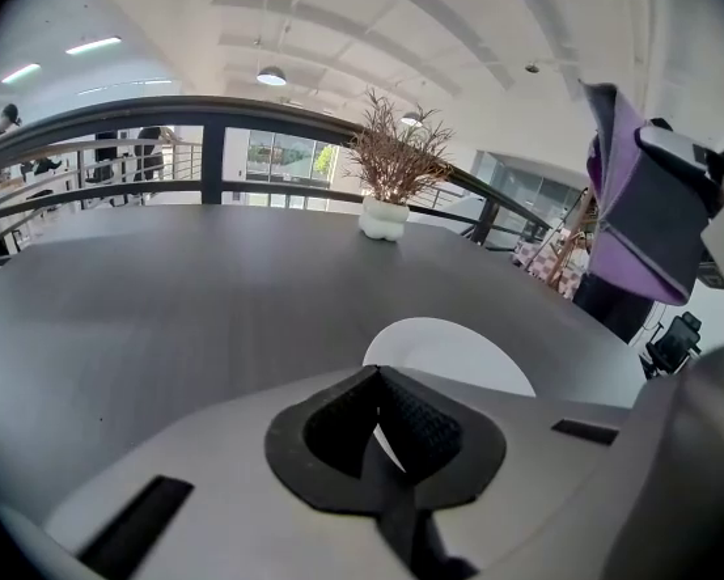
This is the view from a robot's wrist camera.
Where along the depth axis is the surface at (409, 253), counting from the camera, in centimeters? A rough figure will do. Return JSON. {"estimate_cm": 39}
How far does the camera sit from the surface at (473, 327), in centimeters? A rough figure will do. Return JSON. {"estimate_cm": 22}
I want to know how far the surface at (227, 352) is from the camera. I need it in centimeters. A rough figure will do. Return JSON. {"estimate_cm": 13}
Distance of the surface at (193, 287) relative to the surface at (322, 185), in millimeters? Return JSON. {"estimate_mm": 8544}
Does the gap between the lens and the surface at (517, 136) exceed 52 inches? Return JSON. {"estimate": true}
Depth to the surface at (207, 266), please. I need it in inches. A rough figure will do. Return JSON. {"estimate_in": 8}
